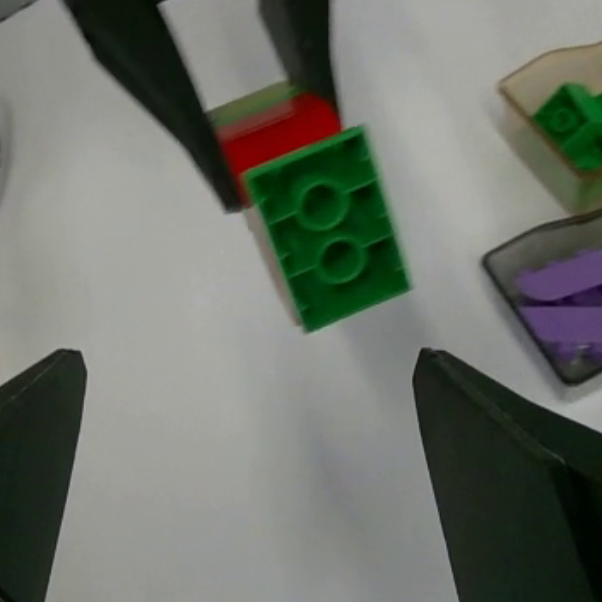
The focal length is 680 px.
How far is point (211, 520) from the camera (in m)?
0.417
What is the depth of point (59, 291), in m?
0.529
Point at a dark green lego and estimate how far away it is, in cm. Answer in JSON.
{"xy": [318, 195], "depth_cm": 17.1}
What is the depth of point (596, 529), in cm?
7.3
